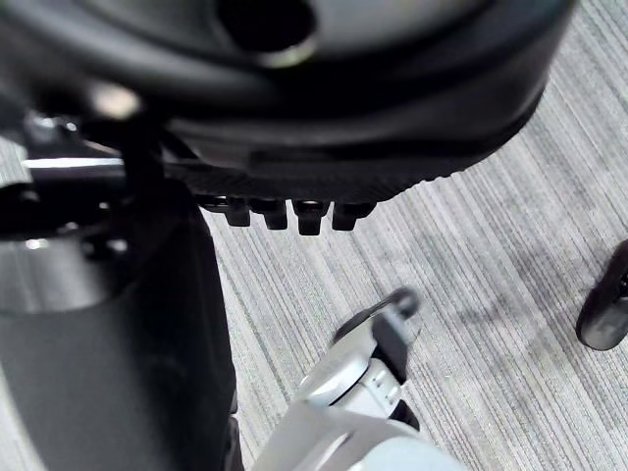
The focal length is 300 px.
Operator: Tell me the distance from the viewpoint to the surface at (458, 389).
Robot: That's 0.590 m.
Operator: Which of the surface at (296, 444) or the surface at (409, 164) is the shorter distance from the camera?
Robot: The surface at (409, 164) is nearer the lens.
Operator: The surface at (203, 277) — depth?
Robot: The depth is 0.065 m.
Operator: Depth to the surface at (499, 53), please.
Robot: The surface at (499, 53) sits about 0.047 m away.
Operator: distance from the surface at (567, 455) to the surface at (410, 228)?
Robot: Estimated: 0.517 m.
